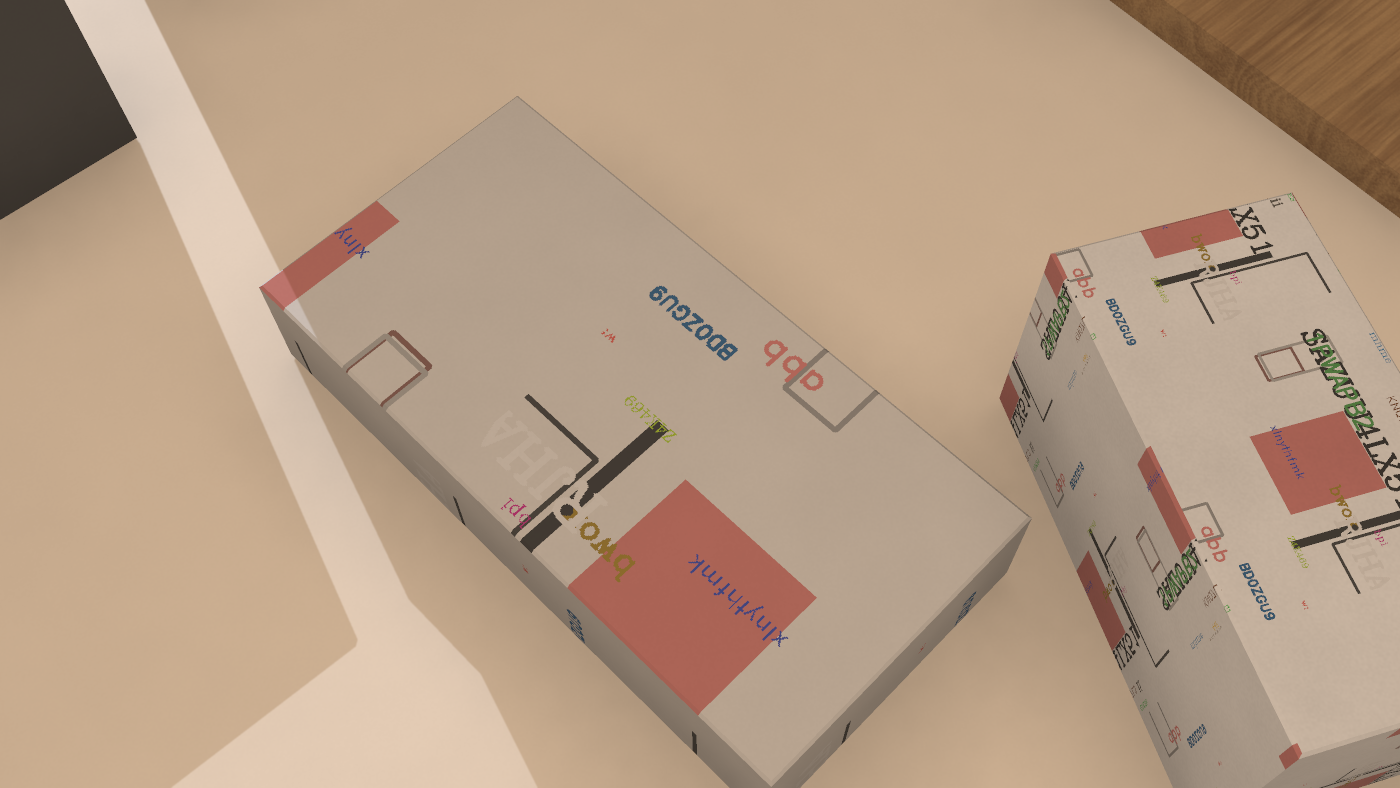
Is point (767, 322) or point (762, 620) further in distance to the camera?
point (767, 322)

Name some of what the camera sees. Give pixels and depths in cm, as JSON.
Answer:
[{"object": "box", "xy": [647, 445], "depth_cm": 36.7}]

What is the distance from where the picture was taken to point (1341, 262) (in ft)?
1.429

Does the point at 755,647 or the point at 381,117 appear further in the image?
the point at 381,117

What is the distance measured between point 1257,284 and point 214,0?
33.8 cm

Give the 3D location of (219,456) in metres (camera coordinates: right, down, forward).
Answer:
(-0.131, 0.017, 0.407)

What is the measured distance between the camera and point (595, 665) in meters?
0.377

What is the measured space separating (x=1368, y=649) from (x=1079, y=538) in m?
0.088

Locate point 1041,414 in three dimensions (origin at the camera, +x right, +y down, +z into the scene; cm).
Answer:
(8.8, 0.5, 38.4)

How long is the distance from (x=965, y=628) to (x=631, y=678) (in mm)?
87

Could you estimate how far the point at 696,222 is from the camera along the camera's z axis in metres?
0.444

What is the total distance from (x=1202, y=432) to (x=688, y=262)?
13.8cm

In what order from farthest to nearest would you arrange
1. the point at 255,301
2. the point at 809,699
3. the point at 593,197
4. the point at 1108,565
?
1. the point at 255,301
2. the point at 593,197
3. the point at 1108,565
4. the point at 809,699

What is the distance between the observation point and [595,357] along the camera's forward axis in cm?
37.9

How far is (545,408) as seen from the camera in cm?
37.2

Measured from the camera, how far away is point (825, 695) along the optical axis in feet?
1.102

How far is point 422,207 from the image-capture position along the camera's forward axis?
40.2 centimetres

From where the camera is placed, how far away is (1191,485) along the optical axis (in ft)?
1.053
